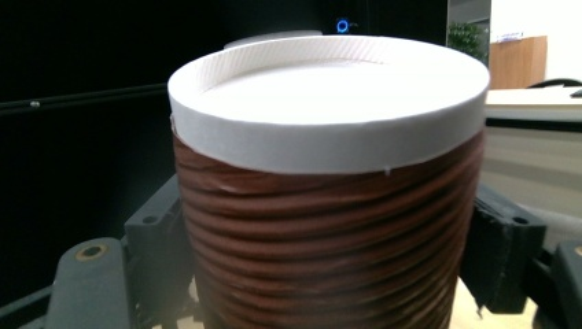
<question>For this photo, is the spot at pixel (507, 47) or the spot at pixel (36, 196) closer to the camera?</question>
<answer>I'd say the spot at pixel (36, 196).</answer>
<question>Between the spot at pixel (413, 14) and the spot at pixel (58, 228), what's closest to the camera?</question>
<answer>It looks like the spot at pixel (58, 228) is nearer.</answer>
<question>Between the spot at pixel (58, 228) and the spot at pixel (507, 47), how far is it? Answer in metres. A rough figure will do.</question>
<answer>That's roughly 4.72 m.</answer>
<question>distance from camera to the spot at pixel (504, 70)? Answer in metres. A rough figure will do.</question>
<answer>Around 3.70 m.</answer>
